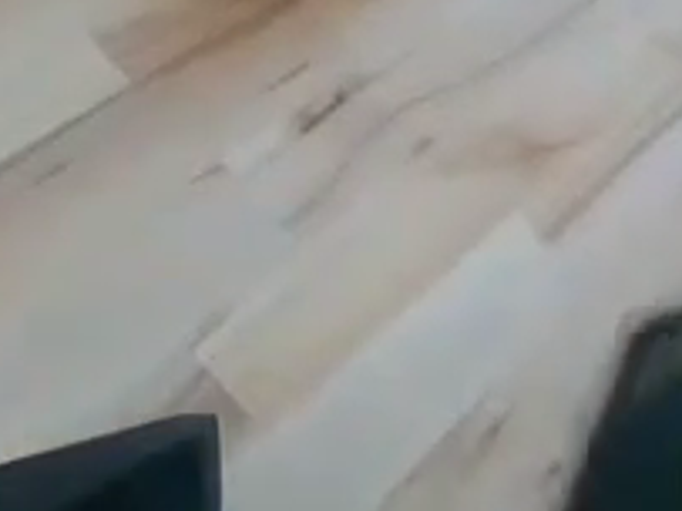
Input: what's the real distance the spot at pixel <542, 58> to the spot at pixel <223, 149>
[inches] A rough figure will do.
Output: Roughly 7in
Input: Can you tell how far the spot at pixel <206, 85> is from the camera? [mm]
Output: Roughly 425mm
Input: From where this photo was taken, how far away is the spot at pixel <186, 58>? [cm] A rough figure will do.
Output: Roughly 43cm
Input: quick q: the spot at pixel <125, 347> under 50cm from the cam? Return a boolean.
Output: True
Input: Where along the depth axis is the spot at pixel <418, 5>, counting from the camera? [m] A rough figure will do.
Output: Roughly 0.49m
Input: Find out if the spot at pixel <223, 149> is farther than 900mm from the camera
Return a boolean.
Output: False
